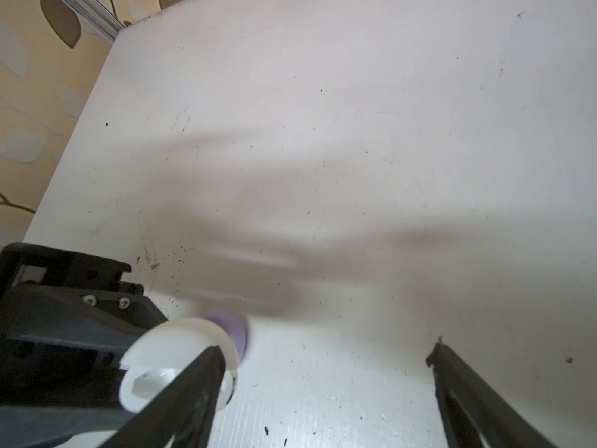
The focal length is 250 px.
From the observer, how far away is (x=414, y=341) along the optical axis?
0.155 m

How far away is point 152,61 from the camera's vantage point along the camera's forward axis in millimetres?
459

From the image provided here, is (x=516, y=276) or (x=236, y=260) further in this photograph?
(x=236, y=260)

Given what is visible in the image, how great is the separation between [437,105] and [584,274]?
142mm

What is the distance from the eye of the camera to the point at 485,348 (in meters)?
0.137

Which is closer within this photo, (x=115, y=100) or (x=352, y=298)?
(x=352, y=298)

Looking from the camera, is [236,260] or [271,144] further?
[271,144]

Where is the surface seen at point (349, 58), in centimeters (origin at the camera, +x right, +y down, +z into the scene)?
(5.2, -15.8, 24.9)

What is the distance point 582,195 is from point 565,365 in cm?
9.2

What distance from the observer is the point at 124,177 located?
1.251 ft

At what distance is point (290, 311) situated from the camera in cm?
20.3

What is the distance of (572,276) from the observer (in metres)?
0.125

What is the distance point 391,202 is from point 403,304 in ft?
0.229

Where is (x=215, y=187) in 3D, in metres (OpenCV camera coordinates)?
(-0.089, -0.038, 0.286)

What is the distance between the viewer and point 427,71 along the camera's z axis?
0.203 m

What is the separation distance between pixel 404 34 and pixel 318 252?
21.1 cm

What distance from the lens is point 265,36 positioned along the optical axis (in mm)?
329
